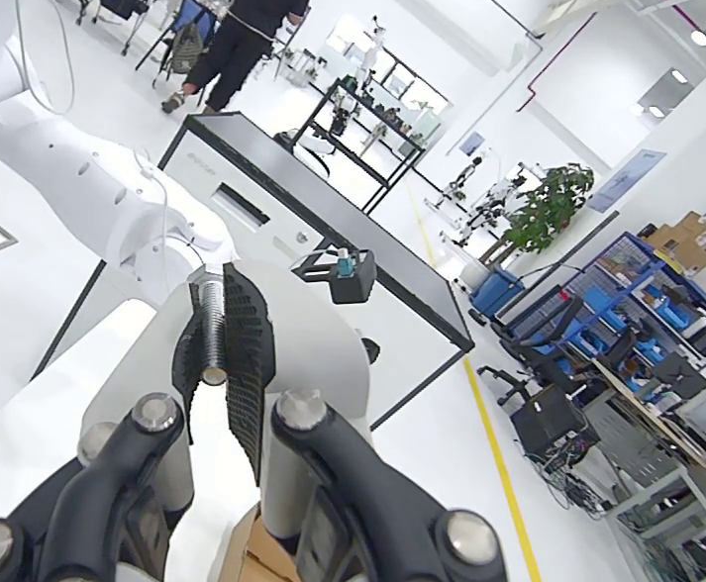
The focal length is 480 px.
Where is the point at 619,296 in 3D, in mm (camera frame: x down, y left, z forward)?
(54, -2271, 4551)

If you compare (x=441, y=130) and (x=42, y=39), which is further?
(x=441, y=130)

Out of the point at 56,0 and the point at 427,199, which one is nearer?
the point at 56,0

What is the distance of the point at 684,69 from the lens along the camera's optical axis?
6.044 meters

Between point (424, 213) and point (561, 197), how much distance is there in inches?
58.87

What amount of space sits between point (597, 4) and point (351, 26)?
2.662 m

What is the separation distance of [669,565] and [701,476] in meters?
0.719

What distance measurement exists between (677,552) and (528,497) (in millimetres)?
1769

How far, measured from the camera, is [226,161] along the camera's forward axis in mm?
936

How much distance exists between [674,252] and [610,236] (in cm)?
50.3

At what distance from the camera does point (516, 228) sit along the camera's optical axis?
539.4 centimetres

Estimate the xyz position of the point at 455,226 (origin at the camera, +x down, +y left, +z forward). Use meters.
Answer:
(-0.764, -1.160, 5.992)

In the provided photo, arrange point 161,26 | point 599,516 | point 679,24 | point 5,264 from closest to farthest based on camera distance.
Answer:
point 5,264
point 599,516
point 161,26
point 679,24

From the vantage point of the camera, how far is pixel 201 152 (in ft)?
3.066

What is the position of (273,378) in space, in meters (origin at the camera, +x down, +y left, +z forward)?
(0.019, 0.018, 0.101)

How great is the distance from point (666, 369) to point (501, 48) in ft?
13.594

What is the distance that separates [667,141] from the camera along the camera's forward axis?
4.241m

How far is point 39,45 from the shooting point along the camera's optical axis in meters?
2.840

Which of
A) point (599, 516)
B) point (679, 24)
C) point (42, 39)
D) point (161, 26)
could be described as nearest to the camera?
point (42, 39)

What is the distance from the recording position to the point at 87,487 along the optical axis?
0.219ft

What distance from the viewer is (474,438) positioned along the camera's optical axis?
127.64 inches

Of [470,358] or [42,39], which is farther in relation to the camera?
[470,358]

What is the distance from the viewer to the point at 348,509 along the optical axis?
76 millimetres
